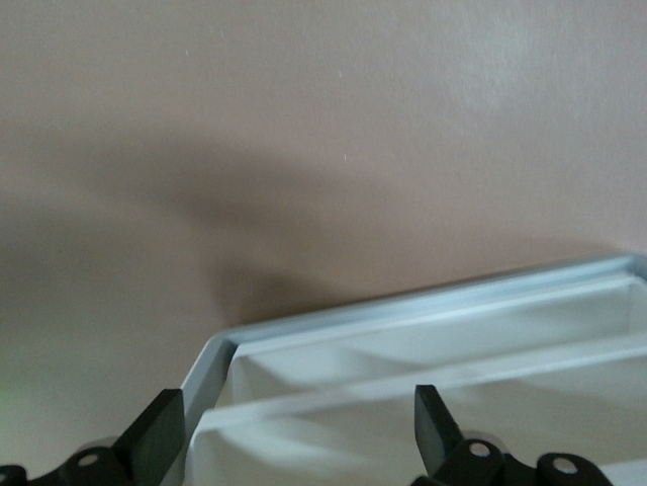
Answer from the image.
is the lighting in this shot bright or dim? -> fairly dim, with soft shadows
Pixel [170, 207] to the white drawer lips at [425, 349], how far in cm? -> Approximately 18.2 centimetres
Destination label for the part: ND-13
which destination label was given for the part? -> The part's destination label is ND-13.
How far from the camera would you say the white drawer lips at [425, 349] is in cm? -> Approximately 23.6 centimetres
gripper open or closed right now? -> The gripper is open, with its two black fingers spread apart.
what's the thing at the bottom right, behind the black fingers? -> a white bin or drawer with a grey rim
